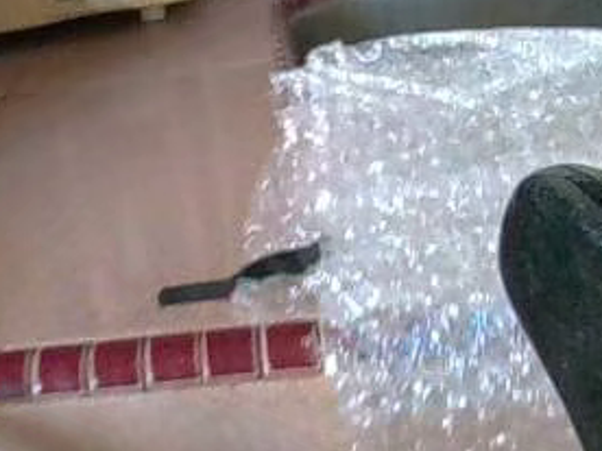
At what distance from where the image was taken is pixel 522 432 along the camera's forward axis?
29.2 centimetres

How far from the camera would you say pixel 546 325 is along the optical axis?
0.329ft

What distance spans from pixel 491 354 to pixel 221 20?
0.430 metres

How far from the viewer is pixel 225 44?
0.598 metres

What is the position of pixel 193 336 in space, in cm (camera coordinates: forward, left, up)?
(31.1, 3.8, -3.9)

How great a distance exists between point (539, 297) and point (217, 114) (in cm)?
39.6

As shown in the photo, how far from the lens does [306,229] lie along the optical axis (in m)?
0.326

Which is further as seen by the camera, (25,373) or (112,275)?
(112,275)

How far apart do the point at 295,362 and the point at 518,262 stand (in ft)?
0.657

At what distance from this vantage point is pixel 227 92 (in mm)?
515

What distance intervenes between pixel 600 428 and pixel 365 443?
0.208 metres

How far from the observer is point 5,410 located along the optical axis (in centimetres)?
30.6

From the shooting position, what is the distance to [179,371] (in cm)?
30.3

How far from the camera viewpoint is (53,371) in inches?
12.09

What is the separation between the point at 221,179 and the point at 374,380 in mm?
156

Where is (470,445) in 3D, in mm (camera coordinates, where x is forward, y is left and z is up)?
(294, -52, -69)

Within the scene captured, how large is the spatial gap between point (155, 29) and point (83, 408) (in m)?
0.407

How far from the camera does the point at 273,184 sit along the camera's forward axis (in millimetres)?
346

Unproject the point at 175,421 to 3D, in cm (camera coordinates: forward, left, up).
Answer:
(30.8, 4.4, -6.8)
